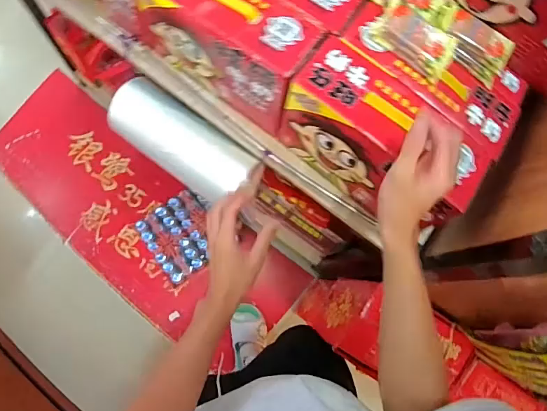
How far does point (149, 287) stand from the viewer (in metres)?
1.464

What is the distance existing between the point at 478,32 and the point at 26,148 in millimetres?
1621

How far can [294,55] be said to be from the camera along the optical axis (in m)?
0.523

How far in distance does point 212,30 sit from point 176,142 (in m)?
0.277

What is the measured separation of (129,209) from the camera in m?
1.503

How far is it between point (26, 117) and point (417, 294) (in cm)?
166.5

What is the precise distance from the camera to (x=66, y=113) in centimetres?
152.6

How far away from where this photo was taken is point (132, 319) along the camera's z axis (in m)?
1.223

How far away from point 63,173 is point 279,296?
0.918 meters

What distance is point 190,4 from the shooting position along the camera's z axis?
530mm

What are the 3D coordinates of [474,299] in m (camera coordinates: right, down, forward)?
(0.329, 0.165, 0.644)

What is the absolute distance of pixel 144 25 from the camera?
642mm

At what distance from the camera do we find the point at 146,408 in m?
0.438

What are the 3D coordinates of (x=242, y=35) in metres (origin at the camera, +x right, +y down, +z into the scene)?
(-0.037, -0.215, 0.521)

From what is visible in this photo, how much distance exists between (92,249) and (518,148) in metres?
1.395

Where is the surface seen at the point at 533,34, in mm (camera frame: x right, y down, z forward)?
(357, -201, 468)

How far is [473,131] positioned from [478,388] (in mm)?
567

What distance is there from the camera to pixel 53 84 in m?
1.517
